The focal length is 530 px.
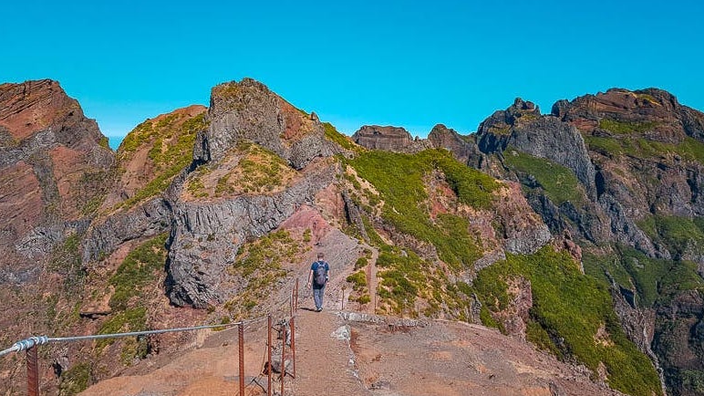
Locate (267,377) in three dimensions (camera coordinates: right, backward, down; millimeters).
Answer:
(-2451, -15352, 5207)

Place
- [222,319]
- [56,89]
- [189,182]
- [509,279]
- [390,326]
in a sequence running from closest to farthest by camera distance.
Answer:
1. [390,326]
2. [222,319]
3. [189,182]
4. [509,279]
5. [56,89]

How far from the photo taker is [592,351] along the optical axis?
141ft

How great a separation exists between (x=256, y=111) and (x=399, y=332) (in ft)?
84.7

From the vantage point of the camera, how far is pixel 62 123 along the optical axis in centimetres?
6499

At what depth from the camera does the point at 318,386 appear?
49.5 feet

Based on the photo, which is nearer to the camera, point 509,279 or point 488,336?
point 488,336

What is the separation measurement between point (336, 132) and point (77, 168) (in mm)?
31599

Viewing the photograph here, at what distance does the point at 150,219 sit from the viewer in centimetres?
4272

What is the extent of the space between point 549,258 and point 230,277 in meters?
36.9

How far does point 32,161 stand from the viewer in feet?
202

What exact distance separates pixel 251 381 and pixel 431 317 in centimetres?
1292

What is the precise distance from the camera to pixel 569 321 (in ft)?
146

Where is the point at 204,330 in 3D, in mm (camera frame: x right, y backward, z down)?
(-7335, -26306, 6608)

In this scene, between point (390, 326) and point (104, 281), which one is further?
point (104, 281)

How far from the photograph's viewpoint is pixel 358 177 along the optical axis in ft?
146

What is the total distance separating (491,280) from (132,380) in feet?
108

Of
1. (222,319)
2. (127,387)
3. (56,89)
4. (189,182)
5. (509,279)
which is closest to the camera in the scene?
(127,387)

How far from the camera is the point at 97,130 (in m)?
68.4

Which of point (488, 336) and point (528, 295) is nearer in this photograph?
point (488, 336)

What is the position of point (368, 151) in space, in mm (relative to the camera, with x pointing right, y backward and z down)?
(1902, -59561, -5296)

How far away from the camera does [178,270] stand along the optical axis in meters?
31.3

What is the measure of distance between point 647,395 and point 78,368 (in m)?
42.3
